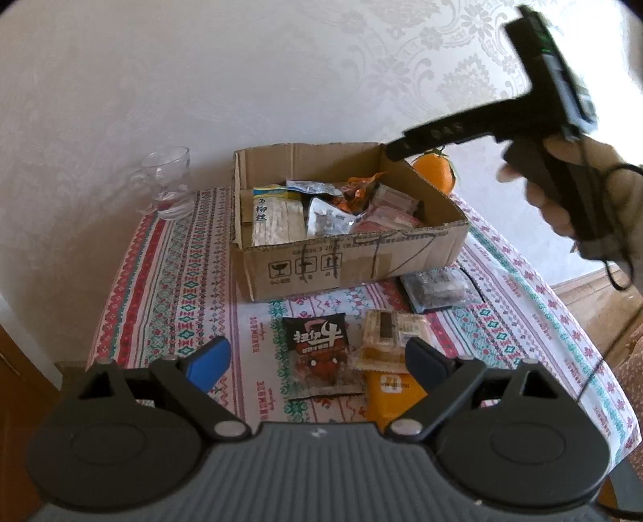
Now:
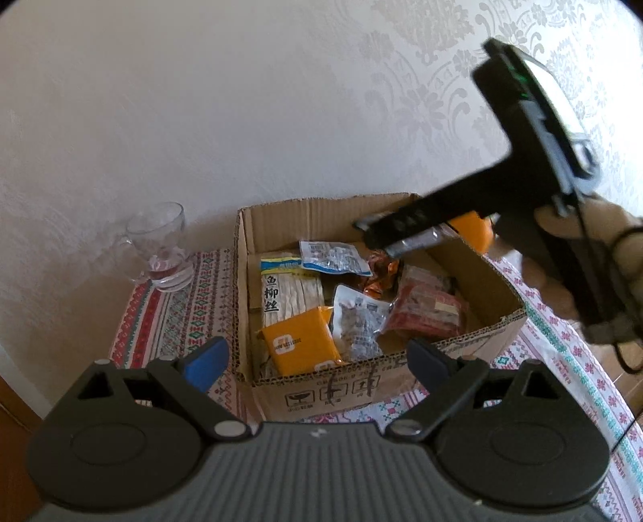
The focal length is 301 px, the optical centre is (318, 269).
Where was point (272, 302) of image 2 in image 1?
[262, 215]
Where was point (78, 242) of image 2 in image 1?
[91, 185]
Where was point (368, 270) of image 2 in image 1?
[340, 194]
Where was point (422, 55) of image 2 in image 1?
[391, 31]
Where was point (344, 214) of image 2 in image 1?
[322, 157]
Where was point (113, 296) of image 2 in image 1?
[119, 234]
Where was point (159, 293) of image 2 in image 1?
[164, 222]
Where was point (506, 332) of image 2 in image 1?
[449, 236]
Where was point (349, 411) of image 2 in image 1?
[319, 294]
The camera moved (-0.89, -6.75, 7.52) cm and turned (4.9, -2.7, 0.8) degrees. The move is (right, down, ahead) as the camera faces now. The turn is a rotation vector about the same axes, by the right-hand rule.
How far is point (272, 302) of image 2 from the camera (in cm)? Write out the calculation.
In image 1: (262, 215)
Lens distortion: small
Without the rotation = (262, 215) rotated by (-4.9, 2.7, -0.8) degrees = (277, 242)
Shift in y = 242 - 302 = -60 px
Pixels from centre = 242 - 269 = -27 px
Depth = (focal length * move down - pixels from centre * move ahead) / shift = (301 * (-6.75) - (-27) * 7.52) / (-60) = (-2031.75 - (-203.04)) / (-60) = -1828.71 / (-60) = 30.5 cm
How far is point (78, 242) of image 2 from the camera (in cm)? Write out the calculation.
In image 1: (91, 185)
Lens distortion: too large to triangulate
Depth ≈ 36.1 cm
